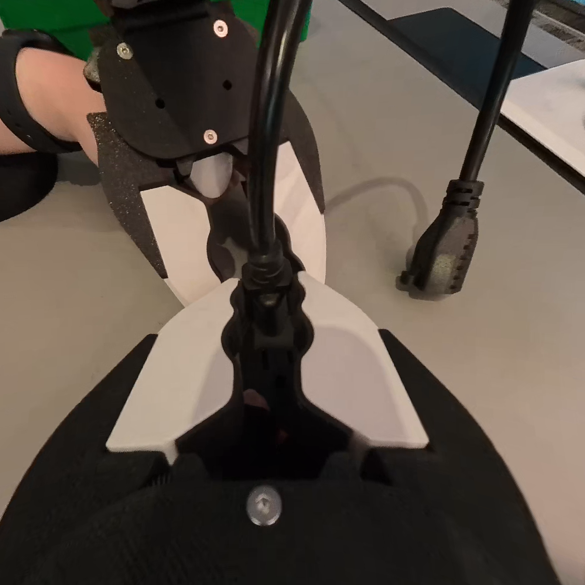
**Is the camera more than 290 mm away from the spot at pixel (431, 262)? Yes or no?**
no

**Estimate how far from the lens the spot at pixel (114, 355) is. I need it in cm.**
Maybe 16.7 cm.

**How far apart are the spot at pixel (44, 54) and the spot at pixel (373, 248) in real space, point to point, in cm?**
I'd say 23.4 cm.

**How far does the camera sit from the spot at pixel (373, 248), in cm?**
Around 21.7 cm.

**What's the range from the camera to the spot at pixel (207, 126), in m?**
Roughly 0.130 m.

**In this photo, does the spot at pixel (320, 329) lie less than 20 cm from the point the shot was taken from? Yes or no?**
yes

